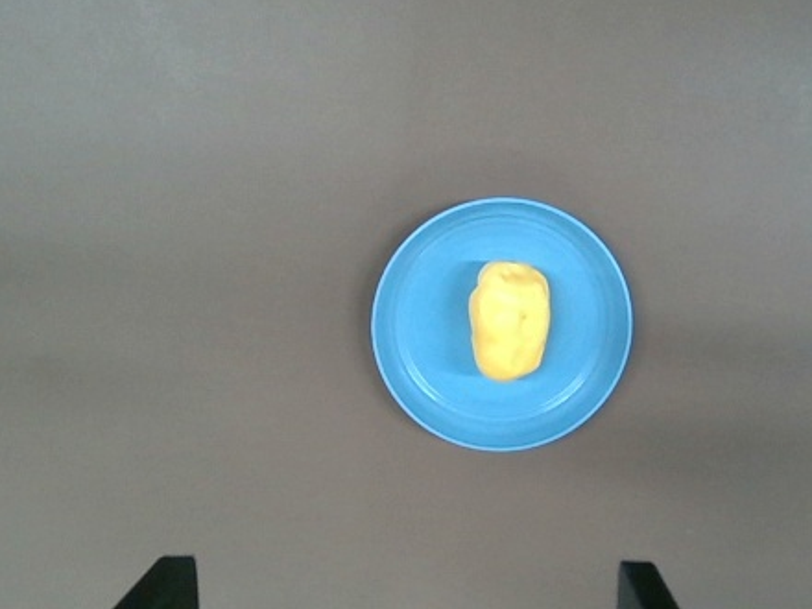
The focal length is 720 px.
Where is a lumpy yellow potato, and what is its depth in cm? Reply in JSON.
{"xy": [508, 299], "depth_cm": 50.6}
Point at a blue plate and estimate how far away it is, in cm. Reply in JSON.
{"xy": [430, 373], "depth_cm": 56.4}
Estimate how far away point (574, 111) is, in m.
0.53
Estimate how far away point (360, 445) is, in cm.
58.6
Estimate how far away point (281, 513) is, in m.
0.60
